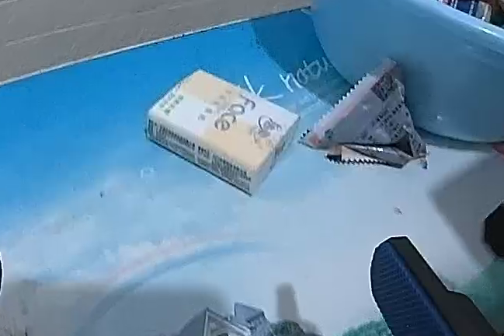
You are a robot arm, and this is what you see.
More than 130 mm wide: is that true of the tissue pack near (224, 127)? Return a boolean.
False
Can you estimate how far the dark wrapper near (372, 122) is from the tissue pack near (224, 127)? Roughly is fine. Tell me briefly.
Around 78 mm, point to point.
What's the depth to the worktop near (26, 208)? Roughly is fine. Tell me briefly.
The depth is 211 mm.
